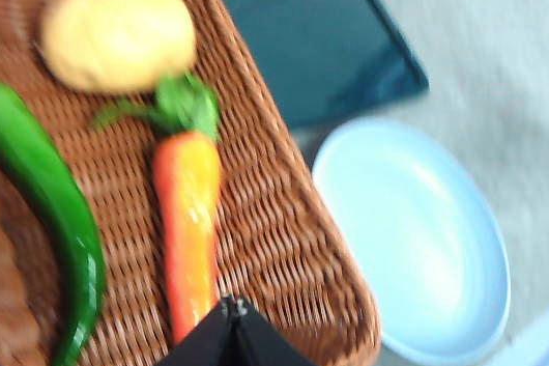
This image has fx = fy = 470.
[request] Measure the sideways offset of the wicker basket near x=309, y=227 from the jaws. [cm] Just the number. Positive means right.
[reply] +4.5
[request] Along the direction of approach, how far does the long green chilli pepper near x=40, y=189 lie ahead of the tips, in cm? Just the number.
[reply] 12.1
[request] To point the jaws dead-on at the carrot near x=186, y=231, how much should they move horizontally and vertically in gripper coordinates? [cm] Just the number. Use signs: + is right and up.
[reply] -2.7, -3.0
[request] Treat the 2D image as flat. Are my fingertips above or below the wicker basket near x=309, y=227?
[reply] Below.
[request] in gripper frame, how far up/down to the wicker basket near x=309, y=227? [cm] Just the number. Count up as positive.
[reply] -3.5
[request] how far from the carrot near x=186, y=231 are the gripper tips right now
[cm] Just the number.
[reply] 14.6
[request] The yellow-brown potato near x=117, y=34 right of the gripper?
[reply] No.
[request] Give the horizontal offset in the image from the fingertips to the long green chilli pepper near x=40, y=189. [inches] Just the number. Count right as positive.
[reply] -3.8
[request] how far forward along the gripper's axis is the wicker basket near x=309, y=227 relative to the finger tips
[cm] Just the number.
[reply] 15.8
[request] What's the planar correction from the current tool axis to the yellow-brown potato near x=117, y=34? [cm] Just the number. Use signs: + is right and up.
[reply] -6.5, +7.4
